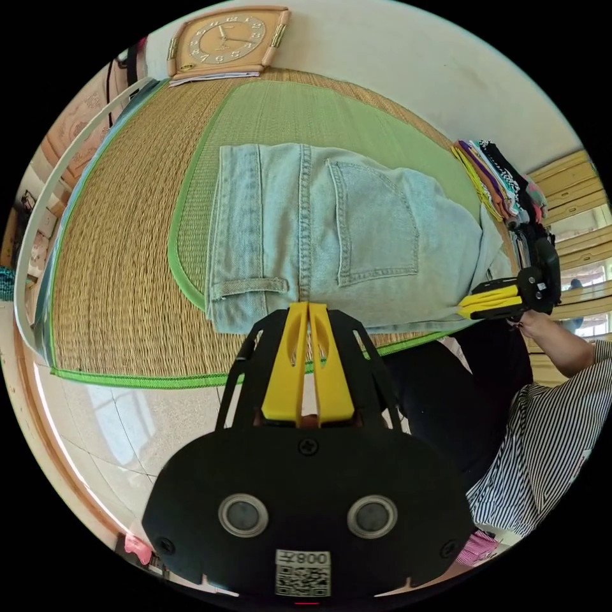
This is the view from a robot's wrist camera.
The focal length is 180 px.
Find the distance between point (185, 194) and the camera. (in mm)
Around 193 mm.
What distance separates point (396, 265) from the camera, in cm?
Around 27 cm.
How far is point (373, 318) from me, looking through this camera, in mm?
Around 244 mm.
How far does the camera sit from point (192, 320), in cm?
Around 19 cm.
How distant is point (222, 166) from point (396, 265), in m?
Around 0.32 m.
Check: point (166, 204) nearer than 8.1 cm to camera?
Nope.
